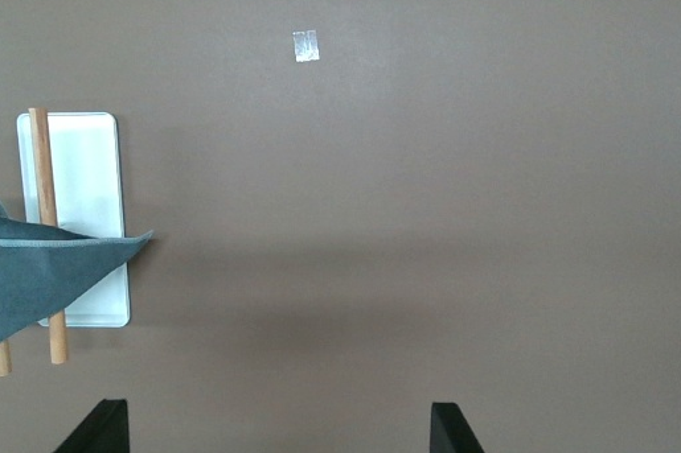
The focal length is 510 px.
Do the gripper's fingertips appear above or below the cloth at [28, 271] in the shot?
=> Below
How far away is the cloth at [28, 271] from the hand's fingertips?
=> Roughly 37.4 centimetres
